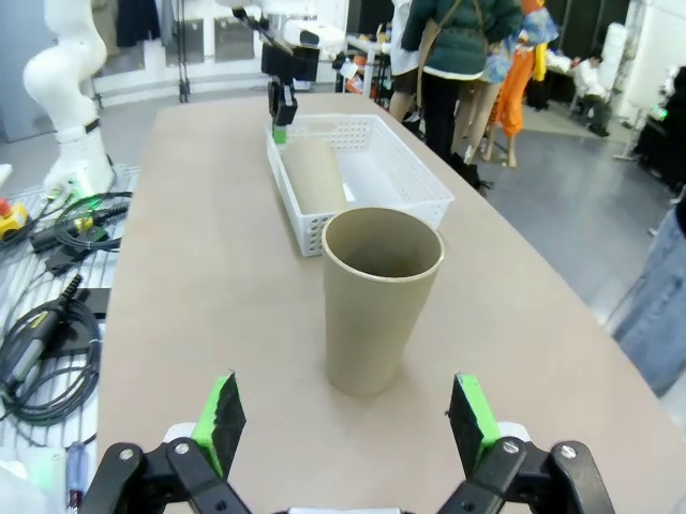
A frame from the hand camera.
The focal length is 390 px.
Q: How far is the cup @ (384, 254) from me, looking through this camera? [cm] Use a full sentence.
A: The z-distance from the camera to the cup @ (384, 254) is 31.9 cm.
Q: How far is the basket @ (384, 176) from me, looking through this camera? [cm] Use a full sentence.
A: The z-distance from the camera to the basket @ (384, 176) is 68.2 cm.
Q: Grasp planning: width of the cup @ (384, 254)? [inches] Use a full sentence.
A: A gripper closing on the cup @ (384, 254) needs an opening of about 2.9 in.
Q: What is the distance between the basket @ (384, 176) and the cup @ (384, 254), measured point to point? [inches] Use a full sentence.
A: The basket @ (384, 176) and the cup @ (384, 254) sit about 15.6 in from each other.
